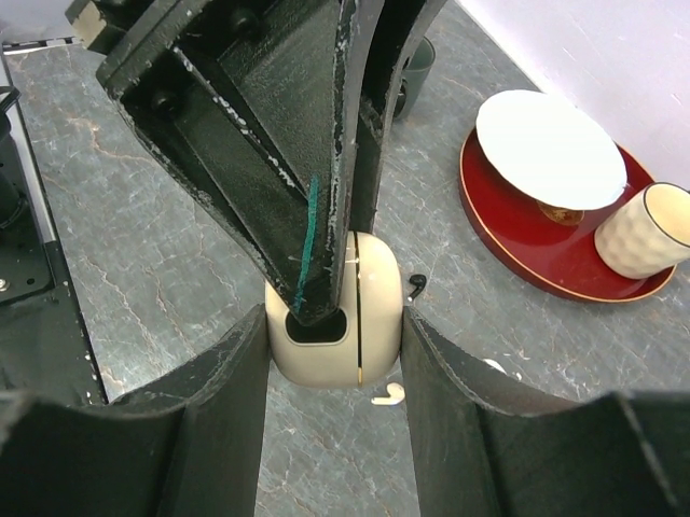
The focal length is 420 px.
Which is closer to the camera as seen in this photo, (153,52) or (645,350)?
(153,52)

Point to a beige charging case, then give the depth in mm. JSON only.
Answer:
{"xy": [377, 313], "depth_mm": 130}

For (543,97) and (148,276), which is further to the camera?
(543,97)

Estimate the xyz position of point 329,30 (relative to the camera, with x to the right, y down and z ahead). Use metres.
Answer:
(-0.003, -0.056, 0.102)

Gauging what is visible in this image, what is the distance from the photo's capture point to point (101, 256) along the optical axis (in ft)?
1.316

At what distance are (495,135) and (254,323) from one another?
1.688 feet

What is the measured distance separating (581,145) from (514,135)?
0.096 m

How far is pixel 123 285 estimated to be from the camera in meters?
0.391

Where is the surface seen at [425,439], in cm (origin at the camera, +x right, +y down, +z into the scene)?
(2.0, 4.4, 10.3)

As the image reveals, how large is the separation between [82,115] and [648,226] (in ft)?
2.106

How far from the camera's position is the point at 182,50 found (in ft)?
0.329

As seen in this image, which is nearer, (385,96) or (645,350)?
(385,96)

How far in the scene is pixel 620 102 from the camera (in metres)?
0.611

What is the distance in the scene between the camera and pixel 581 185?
54.2 centimetres

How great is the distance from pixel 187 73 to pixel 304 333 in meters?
0.080

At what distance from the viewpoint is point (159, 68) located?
0.103 meters

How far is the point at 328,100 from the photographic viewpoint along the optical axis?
106 mm

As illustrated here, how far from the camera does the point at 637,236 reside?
46.4cm
